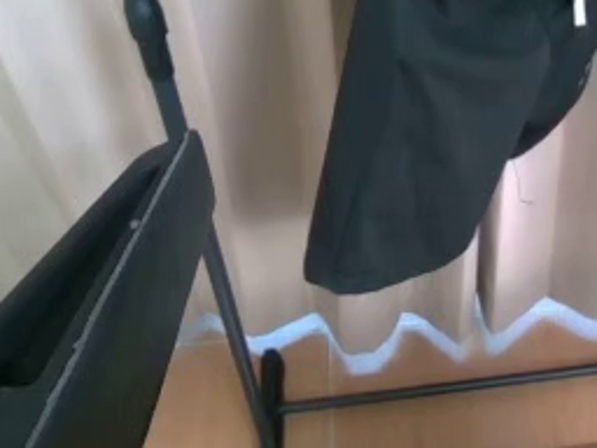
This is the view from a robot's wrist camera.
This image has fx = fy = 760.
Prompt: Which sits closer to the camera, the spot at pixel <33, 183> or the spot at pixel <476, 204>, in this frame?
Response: the spot at pixel <476, 204>

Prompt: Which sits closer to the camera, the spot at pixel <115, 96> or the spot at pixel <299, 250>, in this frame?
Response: the spot at pixel <115, 96>

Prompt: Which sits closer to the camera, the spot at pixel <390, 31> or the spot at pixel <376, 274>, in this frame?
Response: the spot at pixel <390, 31>

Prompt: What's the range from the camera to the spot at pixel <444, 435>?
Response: about 130.4 cm

